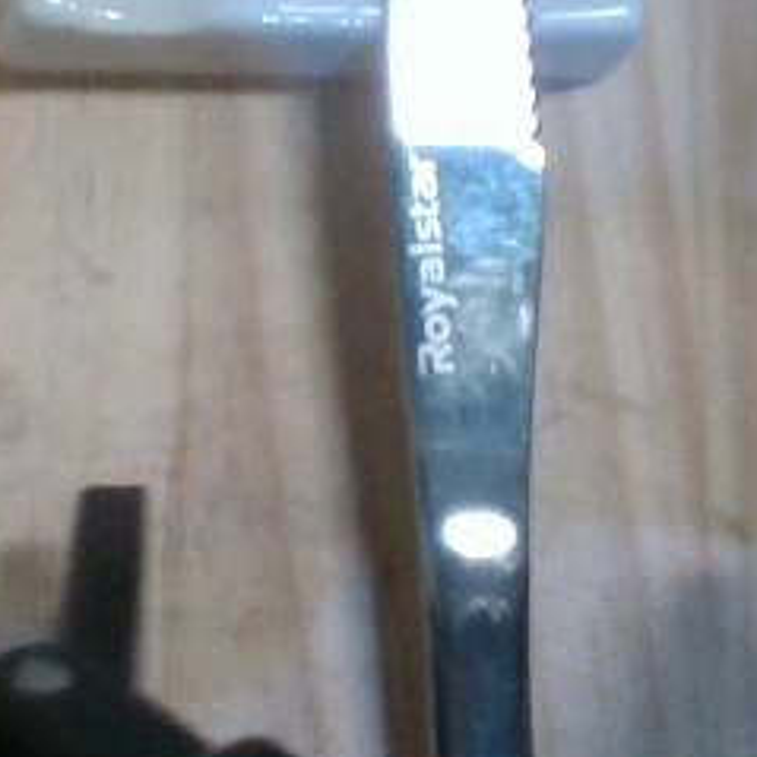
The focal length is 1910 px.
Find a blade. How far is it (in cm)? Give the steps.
Position in the image: (460, 64)
Endpoints: (396, 215), (538, 206)
Apparent span = √((538 − 396)² + (215 − 206)²) = 142 px
Actual span ≈ 1.7 cm
Distance = focal length × actual span ÷ apparent span = 1910 × 1.7 ÷ 142 = 22.9 cm
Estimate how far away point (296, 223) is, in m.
0.231
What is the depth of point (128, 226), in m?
0.228
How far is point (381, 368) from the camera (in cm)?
22.8
